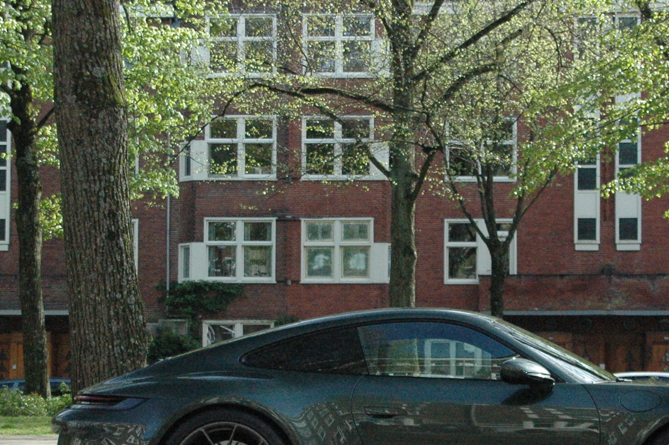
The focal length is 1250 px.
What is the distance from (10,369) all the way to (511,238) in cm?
1782

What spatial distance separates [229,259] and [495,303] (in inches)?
438

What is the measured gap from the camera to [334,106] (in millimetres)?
28384

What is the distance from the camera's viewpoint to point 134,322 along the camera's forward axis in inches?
438

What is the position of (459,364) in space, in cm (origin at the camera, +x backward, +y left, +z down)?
(-740, -75, 85)

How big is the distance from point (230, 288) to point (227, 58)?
48.7 ft

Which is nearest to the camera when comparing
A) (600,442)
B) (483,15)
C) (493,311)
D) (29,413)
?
(600,442)

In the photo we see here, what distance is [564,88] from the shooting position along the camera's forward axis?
2623 cm

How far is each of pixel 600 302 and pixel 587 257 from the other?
1656mm

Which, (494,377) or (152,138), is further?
(152,138)

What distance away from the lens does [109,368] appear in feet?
36.2

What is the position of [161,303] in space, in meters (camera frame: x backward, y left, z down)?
(-41.23, 5.67, 2.67)

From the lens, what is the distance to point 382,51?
2614cm

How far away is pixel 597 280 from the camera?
40.1m

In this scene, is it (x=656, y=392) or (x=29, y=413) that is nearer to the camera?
(x=656, y=392)

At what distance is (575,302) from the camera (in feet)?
131

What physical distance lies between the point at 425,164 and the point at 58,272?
18519 mm

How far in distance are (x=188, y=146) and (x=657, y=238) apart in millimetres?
15714

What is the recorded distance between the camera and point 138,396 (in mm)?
7554

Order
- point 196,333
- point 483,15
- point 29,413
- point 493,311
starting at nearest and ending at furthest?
point 29,413 → point 483,15 → point 493,311 → point 196,333

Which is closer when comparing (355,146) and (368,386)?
(368,386)

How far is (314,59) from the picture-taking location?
2585 cm

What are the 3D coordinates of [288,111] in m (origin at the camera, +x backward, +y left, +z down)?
(-26.29, 0.96, -2.31)
